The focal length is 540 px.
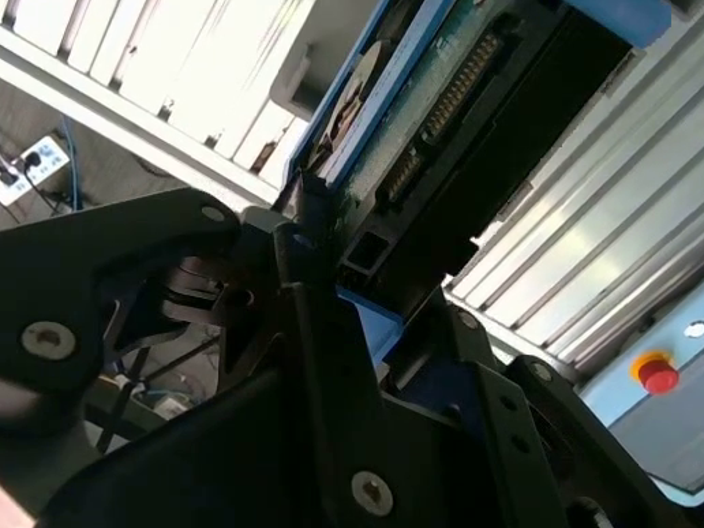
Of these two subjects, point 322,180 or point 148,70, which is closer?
point 322,180

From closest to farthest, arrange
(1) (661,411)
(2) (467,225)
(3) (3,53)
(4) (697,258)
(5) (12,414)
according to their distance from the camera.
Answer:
1. (5) (12,414)
2. (2) (467,225)
3. (3) (3,53)
4. (4) (697,258)
5. (1) (661,411)

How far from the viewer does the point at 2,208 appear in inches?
51.91

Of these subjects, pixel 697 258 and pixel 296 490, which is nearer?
pixel 296 490

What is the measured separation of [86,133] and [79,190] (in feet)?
0.512

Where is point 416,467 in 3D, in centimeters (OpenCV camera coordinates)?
(1.0, 3.0, 8.1)

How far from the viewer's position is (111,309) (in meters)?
0.093

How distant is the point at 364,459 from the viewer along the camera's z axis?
0.226 feet

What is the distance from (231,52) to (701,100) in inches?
13.59

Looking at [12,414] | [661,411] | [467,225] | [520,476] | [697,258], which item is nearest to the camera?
[12,414]

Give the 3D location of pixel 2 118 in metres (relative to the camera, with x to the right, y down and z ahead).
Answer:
(-0.832, -0.348, 1.230)

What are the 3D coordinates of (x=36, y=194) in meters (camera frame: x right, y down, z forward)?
(-0.787, -0.174, 1.297)

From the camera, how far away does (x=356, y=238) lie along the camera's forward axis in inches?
4.57

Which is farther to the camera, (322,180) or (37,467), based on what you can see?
(322,180)

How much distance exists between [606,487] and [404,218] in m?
0.063

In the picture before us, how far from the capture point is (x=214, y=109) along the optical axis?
0.402 metres

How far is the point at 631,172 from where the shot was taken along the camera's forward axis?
0.438 metres

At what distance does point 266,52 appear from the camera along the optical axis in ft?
1.253

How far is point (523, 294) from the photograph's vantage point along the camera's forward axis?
49.7 centimetres

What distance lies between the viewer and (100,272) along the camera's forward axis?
8.0cm

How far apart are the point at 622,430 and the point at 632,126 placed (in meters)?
0.300

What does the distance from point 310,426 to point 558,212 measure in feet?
1.399

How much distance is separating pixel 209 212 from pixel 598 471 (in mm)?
90
